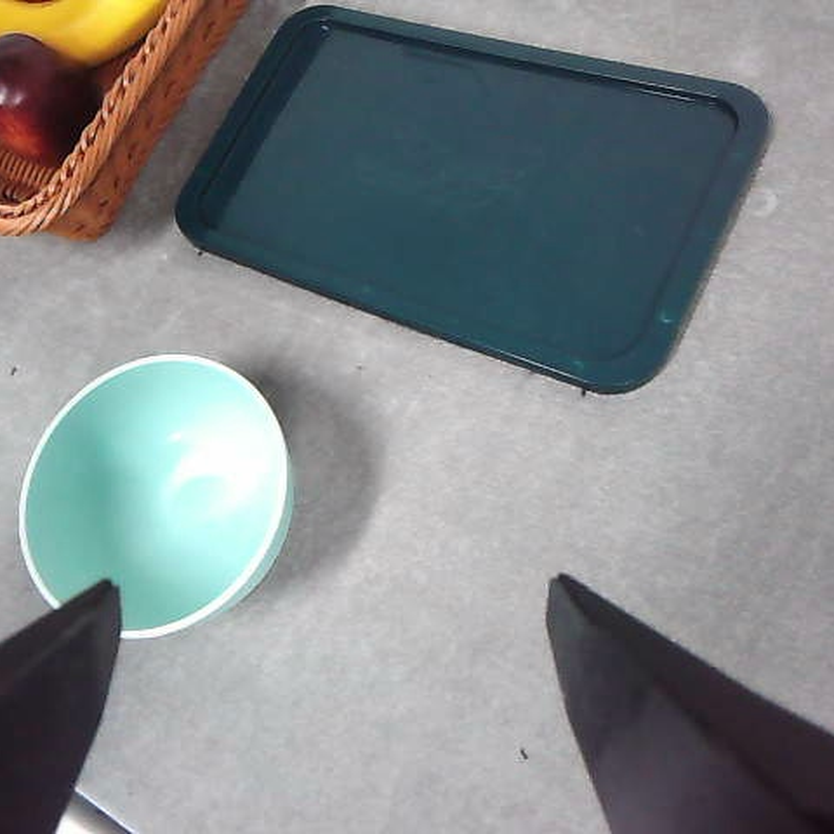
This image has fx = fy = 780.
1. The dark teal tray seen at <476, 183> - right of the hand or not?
yes
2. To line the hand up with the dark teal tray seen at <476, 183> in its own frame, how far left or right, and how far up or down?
right 2.8 in / up 1.5 in
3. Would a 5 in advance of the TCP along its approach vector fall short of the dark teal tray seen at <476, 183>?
yes
